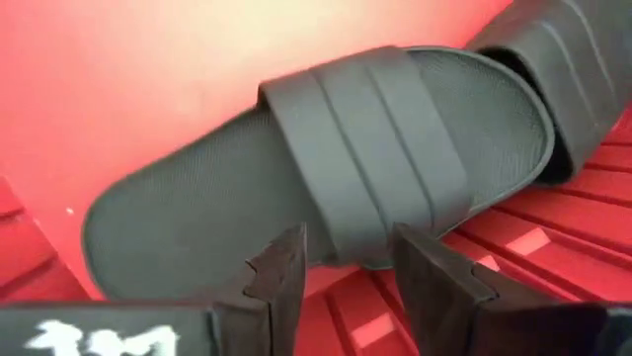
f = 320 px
(1) Distance of the surface at <399, 265> from the lens, in cm? No need to be exact.
Solution: Approximately 10 cm
(2) which of the surface at <433, 27> and the surface at <133, 288> does the camera see from farther away
Solution: The surface at <433, 27>
(3) please estimate depth for the surface at <30, 209>
[cm] No need to be exact.
Solution: Approximately 18 cm
(4) Give the depth of the surface at <588, 73> relative to the camera. [cm] No need to be exact.
Solution: Approximately 17 cm
(5) Is the surface at <574, 44> less than 10 cm from the camera?
Solution: No
